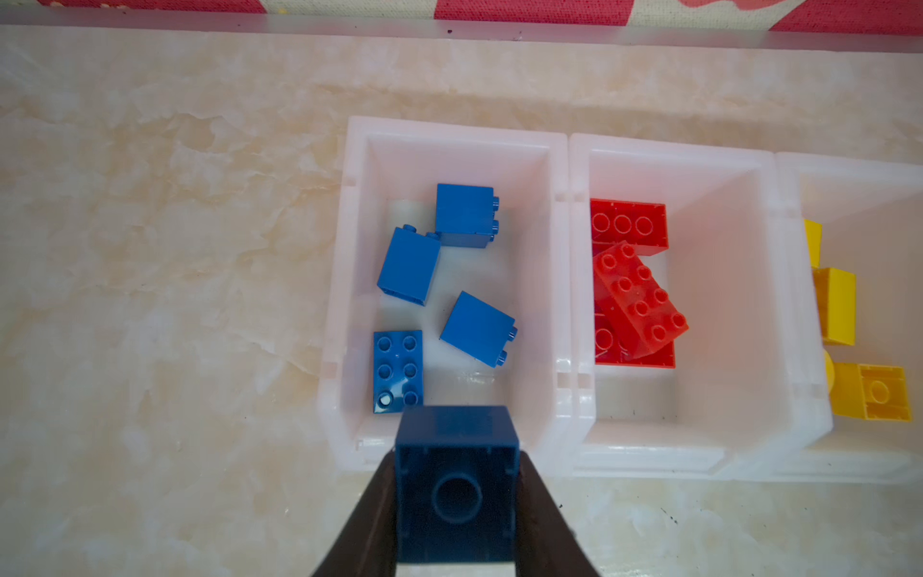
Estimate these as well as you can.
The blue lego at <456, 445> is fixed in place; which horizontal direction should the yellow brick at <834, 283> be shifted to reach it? Left
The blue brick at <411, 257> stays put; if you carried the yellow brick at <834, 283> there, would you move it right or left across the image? Left
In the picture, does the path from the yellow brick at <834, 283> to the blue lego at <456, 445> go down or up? Down
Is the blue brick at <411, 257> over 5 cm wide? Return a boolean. False
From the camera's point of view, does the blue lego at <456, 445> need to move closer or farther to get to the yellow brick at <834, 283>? Farther
